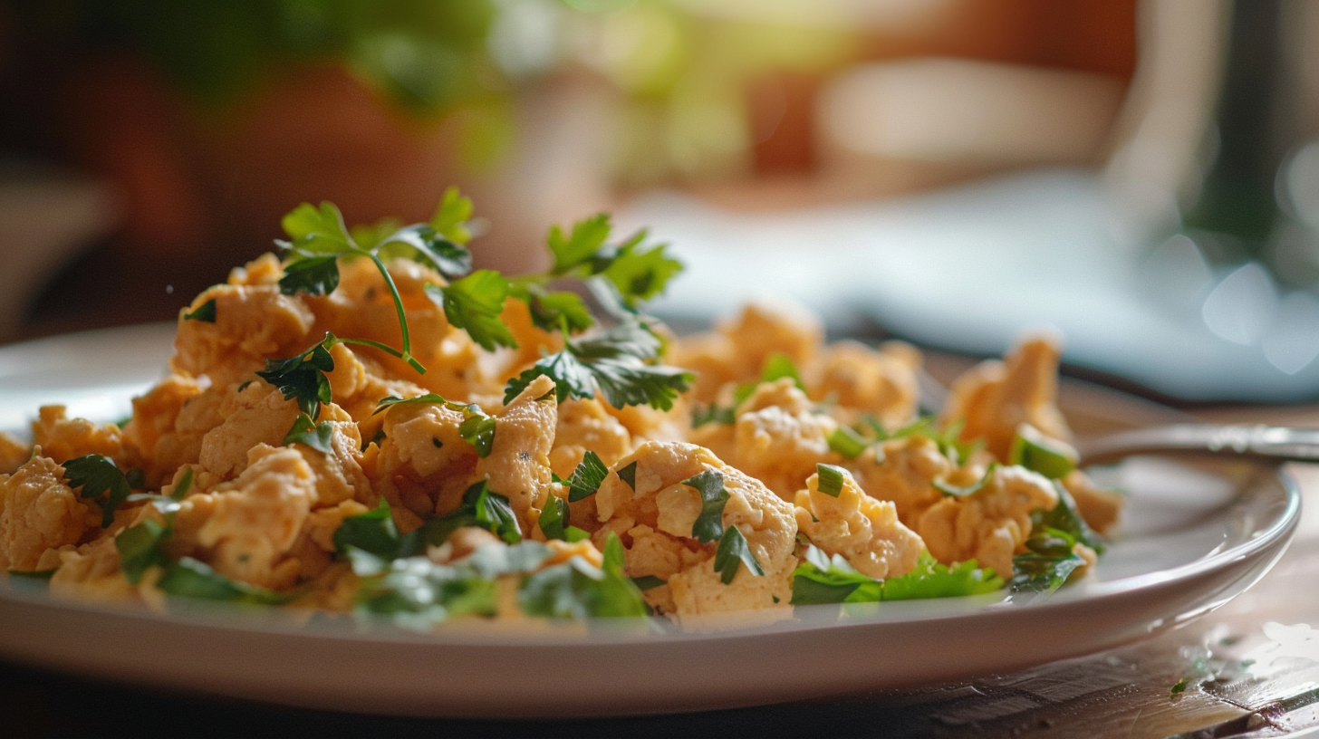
real length of the green herb garnish at (872,590):
3 centimetres.
